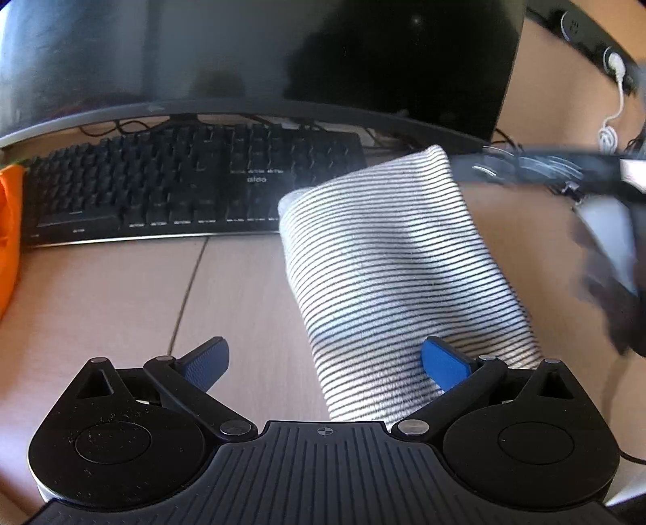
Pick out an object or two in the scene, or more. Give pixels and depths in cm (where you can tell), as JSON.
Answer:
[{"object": "large dark monitor", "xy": [283, 61], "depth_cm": 22.5}, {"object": "orange cloth", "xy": [10, 234]}, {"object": "black keyboard", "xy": [194, 186], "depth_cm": 25.2}]

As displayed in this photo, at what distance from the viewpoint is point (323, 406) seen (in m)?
0.179

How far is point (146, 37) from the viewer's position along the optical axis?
18.8 centimetres

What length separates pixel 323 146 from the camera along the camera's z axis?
0.973 ft

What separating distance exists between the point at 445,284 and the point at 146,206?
0.826 ft

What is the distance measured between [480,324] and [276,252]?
17.6 centimetres

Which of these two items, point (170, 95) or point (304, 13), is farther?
point (170, 95)

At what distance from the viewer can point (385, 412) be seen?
0.127 m

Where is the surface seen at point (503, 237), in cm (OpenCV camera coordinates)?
(22.5, -3.8, 33.0)

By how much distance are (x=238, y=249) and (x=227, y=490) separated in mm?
233

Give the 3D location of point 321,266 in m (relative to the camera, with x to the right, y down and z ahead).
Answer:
(-0.001, 0.000, 0.175)

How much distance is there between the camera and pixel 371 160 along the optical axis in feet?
1.265

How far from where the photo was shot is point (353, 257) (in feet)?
0.570

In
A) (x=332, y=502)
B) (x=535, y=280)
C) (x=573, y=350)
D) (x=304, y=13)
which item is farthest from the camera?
(x=535, y=280)

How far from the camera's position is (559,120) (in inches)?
15.52

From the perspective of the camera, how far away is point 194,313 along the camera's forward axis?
0.211 meters

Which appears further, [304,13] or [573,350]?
[573,350]

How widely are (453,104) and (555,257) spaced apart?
0.830 feet
